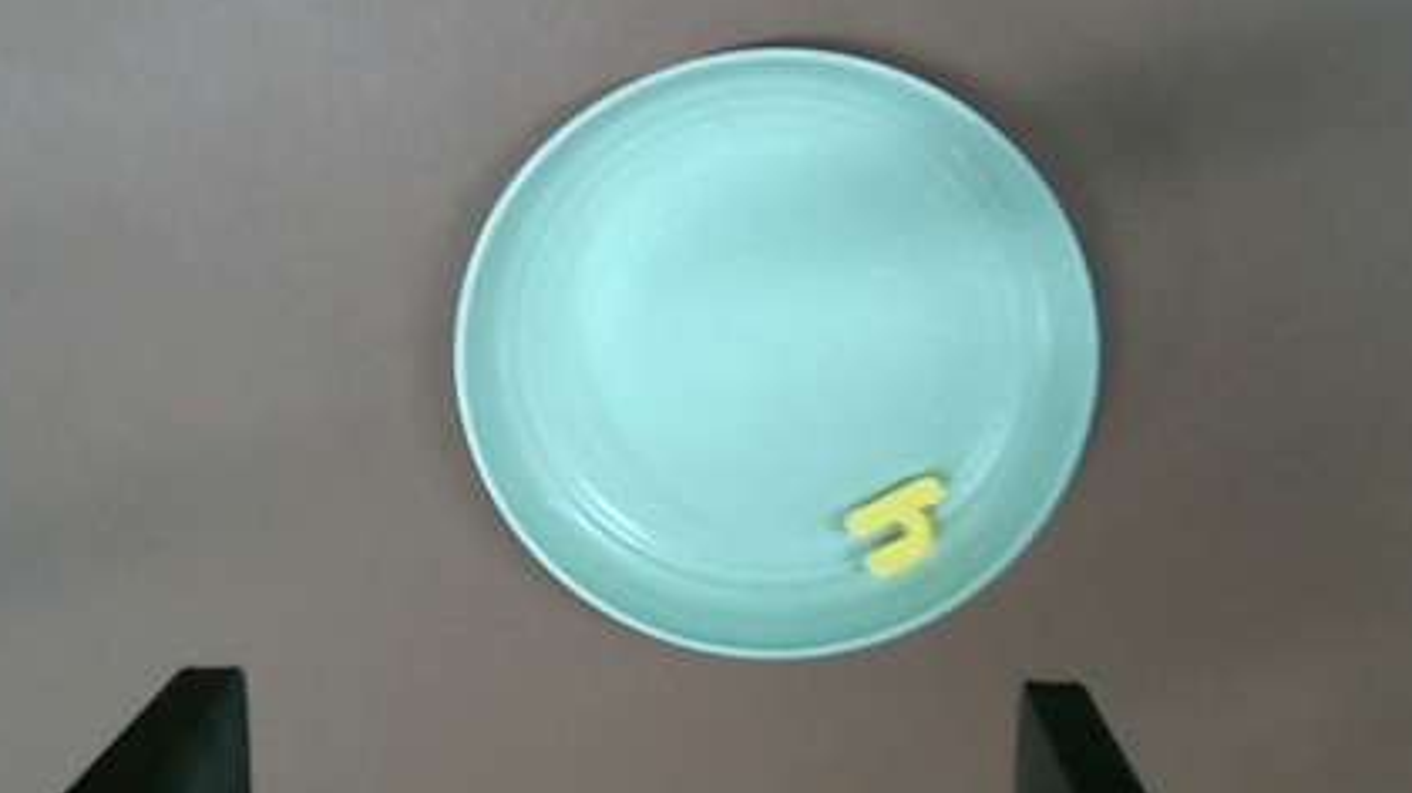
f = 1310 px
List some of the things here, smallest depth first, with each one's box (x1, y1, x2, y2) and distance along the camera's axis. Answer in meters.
turquoise plate: [454, 50, 1099, 659], 0.426 m
yellow plastic letter: [844, 474, 945, 578], 0.430 m

